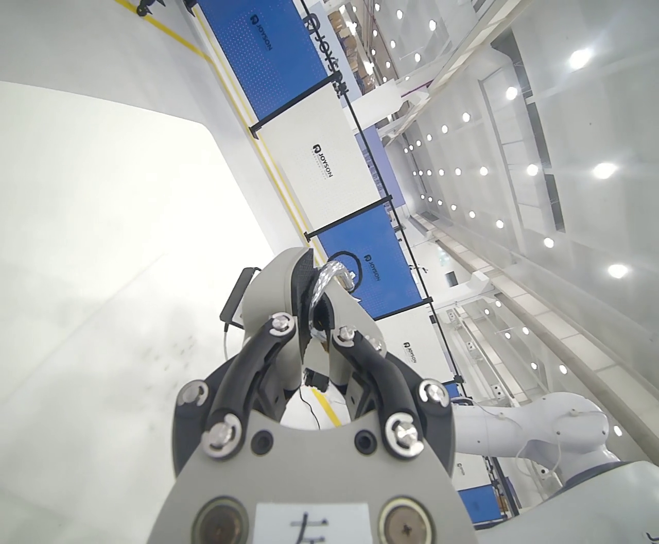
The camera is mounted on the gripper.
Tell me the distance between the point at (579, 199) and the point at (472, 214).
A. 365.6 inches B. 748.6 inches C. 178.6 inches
C

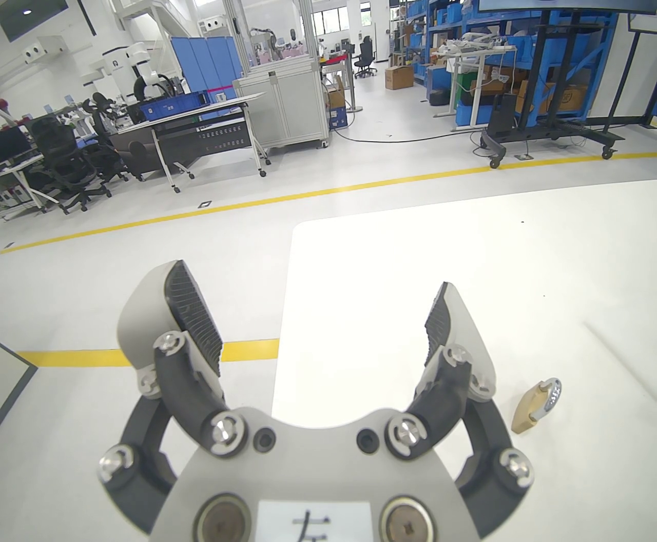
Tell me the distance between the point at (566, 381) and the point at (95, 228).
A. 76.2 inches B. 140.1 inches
B

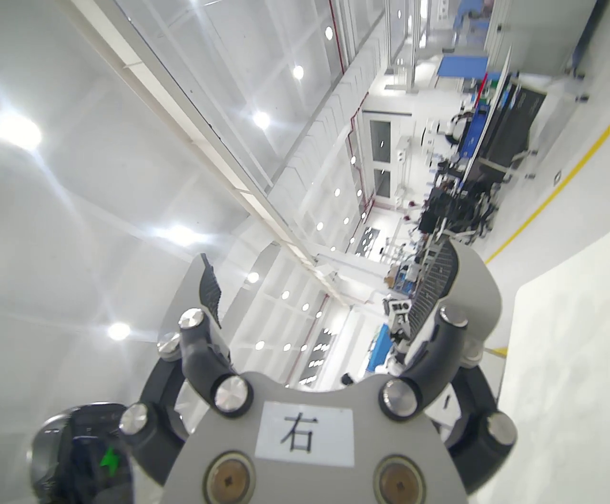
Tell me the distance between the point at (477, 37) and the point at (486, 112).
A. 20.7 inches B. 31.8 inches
B

